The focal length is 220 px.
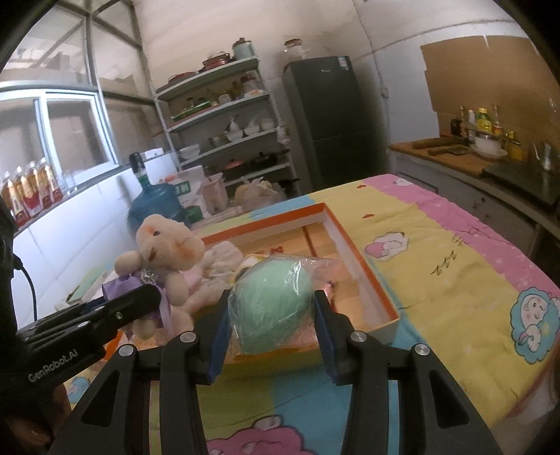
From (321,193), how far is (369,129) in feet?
5.301

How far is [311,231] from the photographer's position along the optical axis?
12.48 inches

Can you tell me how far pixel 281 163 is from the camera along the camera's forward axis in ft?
6.321

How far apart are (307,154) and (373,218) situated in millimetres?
1813

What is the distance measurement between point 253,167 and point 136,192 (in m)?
1.166

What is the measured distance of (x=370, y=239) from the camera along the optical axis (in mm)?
261

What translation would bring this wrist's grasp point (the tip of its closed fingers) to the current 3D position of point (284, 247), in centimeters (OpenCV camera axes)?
(1.2, -2.5, 17.2)

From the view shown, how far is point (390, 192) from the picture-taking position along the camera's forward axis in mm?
361

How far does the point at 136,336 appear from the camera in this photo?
12.2 cm

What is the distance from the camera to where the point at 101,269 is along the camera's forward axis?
1.604ft

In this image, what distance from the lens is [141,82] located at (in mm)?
1480

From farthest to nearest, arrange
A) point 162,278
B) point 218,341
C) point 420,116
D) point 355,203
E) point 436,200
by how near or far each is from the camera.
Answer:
point 420,116 → point 355,203 → point 436,200 → point 162,278 → point 218,341

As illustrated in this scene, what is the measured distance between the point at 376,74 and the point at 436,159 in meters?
1.316

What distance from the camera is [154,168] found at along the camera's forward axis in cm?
131.0

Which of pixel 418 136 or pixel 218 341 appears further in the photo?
pixel 418 136

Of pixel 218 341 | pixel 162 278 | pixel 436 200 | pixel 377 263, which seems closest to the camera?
pixel 218 341

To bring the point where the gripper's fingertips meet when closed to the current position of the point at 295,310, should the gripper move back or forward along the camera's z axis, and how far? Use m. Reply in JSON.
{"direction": "back", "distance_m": 0.026}

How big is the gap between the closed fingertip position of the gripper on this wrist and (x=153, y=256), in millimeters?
92

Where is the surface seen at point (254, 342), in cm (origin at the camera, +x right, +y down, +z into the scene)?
(-1.1, 5.2, 10.1)

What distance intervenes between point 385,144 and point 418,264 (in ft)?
6.401

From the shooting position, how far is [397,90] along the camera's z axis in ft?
3.878

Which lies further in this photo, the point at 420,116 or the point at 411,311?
the point at 420,116

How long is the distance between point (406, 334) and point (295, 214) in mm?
230

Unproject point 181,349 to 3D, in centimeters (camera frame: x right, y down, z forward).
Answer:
(-3.5, 4.1, 6.7)

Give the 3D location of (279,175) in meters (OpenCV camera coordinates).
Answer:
(0.040, -0.618, 2.010)

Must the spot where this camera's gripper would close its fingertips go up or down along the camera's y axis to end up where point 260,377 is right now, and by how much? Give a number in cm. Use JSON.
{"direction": "down", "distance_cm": 7.6}

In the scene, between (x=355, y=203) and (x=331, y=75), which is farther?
(x=331, y=75)
